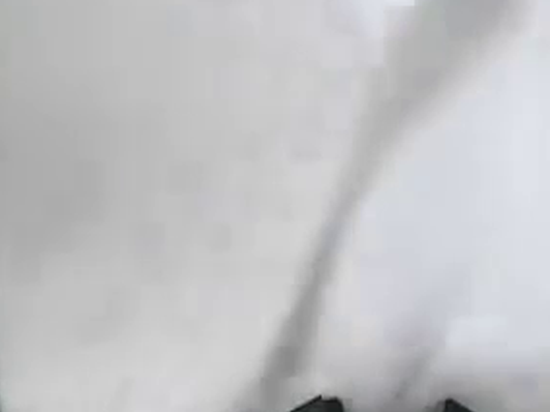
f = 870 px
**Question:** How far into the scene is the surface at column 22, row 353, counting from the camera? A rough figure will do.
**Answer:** about 0.14 metres

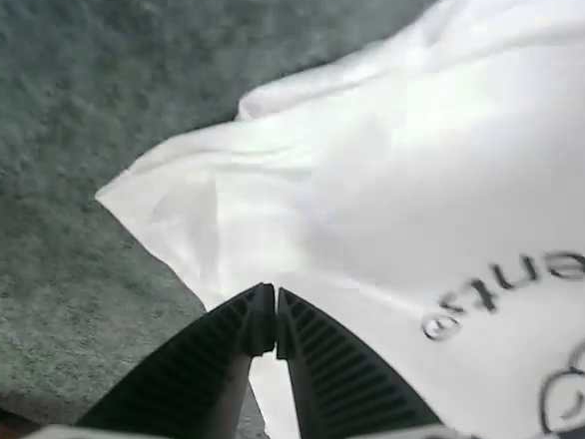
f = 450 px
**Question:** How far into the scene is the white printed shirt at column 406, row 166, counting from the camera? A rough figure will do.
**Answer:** about 0.13 metres

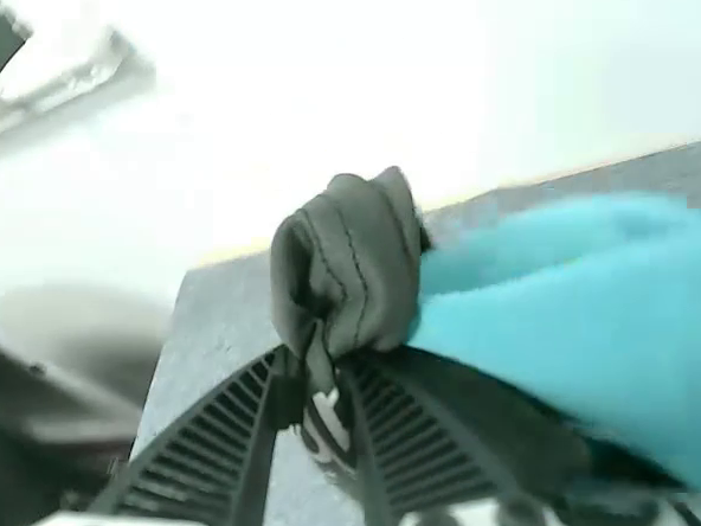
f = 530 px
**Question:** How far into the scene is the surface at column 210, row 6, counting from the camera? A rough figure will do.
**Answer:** about 0.43 metres

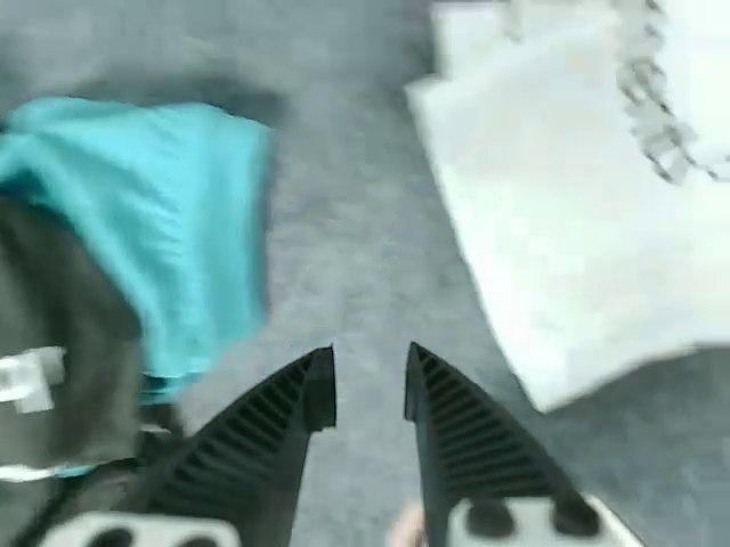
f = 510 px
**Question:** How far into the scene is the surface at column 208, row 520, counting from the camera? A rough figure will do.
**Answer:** about 0.08 metres

